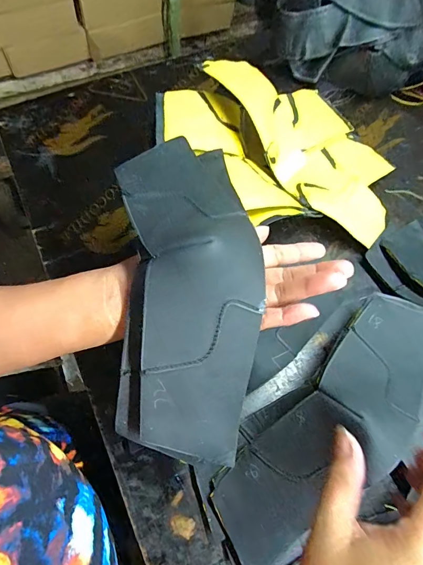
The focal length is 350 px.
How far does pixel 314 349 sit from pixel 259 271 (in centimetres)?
18.9

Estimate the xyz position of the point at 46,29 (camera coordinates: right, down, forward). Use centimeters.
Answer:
(-39.3, -58.5, 84.2)

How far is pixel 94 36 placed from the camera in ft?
2.974

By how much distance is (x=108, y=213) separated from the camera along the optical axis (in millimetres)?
448

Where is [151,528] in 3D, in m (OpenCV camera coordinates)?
(-0.056, 0.228, 0.297)

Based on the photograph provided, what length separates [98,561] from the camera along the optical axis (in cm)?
25.7

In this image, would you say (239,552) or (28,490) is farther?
(239,552)

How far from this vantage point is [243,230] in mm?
254

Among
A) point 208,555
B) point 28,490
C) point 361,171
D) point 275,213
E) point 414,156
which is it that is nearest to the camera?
point 28,490

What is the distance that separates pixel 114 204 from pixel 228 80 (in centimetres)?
19.5

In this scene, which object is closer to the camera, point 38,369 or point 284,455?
point 284,455

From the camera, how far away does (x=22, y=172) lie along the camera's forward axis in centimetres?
47.1

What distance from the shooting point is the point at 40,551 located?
0.704 feet

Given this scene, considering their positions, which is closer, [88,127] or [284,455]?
[284,455]

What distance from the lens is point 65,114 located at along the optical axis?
511 millimetres

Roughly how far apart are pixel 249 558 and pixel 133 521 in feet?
0.359

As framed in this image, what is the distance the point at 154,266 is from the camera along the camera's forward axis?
0.227 metres

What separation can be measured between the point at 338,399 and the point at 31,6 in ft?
3.270

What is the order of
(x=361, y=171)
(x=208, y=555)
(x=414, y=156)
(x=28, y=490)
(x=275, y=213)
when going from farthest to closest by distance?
(x=414, y=156) > (x=361, y=171) > (x=275, y=213) > (x=208, y=555) > (x=28, y=490)

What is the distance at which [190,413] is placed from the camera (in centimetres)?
25.4

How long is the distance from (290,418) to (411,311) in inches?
6.98

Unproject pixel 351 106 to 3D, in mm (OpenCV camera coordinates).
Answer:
(202, -254, 570)
